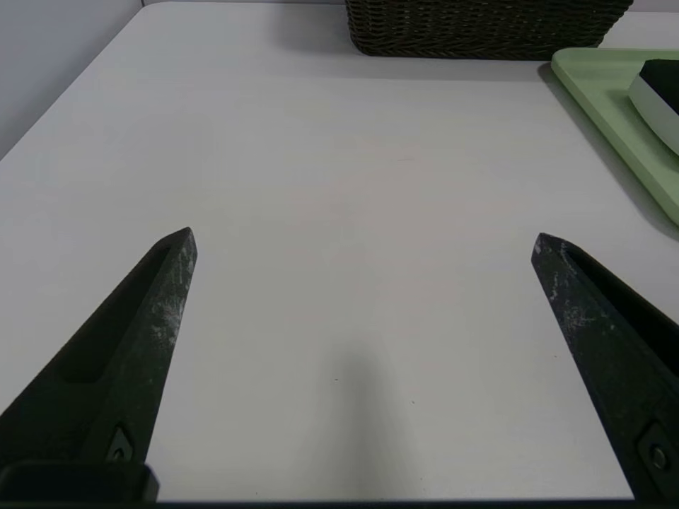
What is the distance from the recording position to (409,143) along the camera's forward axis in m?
0.33

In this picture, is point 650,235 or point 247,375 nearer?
point 247,375

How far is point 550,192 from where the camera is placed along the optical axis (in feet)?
0.95

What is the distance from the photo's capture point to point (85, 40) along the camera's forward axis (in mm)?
428

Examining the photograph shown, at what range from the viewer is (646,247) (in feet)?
0.84

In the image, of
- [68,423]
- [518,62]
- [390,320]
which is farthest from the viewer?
[518,62]

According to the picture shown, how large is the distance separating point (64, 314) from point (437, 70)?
0.36 meters

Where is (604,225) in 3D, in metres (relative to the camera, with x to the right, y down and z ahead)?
(0.154, -0.017, 0.268)

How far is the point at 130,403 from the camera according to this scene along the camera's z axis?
7.6cm

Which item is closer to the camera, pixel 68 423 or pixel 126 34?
pixel 68 423

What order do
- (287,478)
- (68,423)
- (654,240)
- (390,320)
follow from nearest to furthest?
(68,423)
(287,478)
(390,320)
(654,240)

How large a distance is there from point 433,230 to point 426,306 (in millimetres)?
56

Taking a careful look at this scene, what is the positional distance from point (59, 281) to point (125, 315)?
17.4 cm

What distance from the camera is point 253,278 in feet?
0.76

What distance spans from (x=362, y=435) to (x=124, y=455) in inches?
4.59

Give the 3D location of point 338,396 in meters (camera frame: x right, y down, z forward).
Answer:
(-0.001, 0.058, 0.186)

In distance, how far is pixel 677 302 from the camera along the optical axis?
227 millimetres

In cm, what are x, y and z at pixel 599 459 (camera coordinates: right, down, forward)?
(9.7, 7.7, 17.1)

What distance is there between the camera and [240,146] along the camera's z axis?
31.9cm

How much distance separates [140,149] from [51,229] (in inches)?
3.45

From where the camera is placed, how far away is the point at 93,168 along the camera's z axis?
0.29 metres

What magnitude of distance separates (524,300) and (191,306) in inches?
6.39

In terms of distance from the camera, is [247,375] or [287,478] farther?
[247,375]
